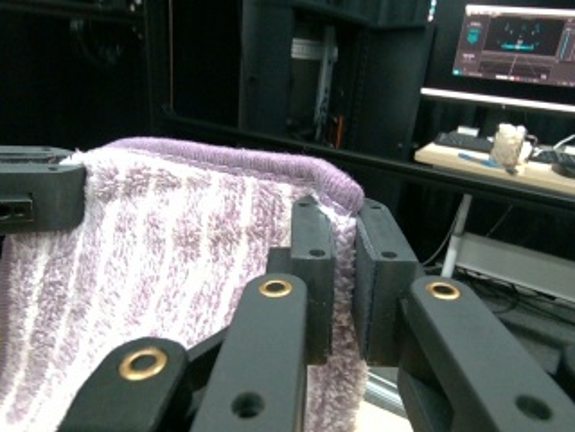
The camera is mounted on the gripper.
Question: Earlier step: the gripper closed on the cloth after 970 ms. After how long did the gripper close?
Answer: 970 ms

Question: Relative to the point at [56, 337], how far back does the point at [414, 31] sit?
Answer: 1.244 metres.

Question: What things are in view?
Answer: A striped cloth, dark gripper fingers, a desk with a monitor and some small items, and dark framing are in view.

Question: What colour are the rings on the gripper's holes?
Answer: The rings are a brassy gold colour.

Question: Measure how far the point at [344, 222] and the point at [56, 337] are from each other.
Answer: 0.127 metres.

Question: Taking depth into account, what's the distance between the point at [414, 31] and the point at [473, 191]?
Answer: 0.792 metres.

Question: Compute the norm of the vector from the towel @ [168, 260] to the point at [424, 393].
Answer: 0.101 metres.

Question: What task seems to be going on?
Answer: Robot grippers seem to be holding up a cloth by its corners, perhaps to fold or spread it.

